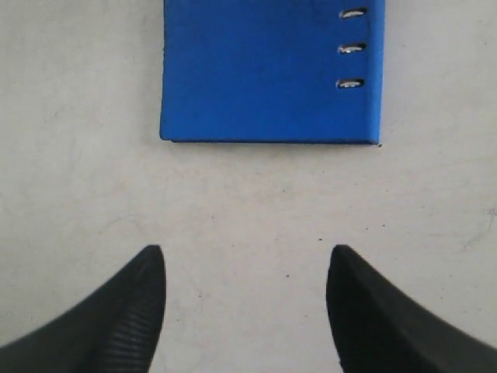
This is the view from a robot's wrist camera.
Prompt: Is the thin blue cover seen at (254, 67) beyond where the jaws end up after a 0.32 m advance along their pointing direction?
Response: no

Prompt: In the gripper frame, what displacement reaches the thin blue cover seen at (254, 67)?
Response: 0.007 m to the right; 0.049 m up; 0.147 m forward

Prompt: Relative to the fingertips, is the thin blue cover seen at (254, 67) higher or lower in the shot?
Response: higher

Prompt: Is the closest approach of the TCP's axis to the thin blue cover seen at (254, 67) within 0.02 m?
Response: no

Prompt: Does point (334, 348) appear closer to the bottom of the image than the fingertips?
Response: yes

